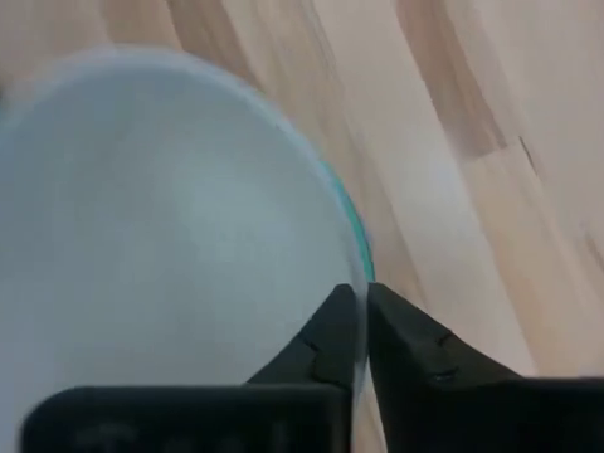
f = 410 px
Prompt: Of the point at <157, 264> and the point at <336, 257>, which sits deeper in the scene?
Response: The point at <157, 264>

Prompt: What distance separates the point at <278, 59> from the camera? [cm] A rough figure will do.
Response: About 25 centimetres

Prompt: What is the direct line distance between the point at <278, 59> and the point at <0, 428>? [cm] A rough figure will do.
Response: About 22 centimetres

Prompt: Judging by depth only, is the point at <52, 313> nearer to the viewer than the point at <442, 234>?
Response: Yes

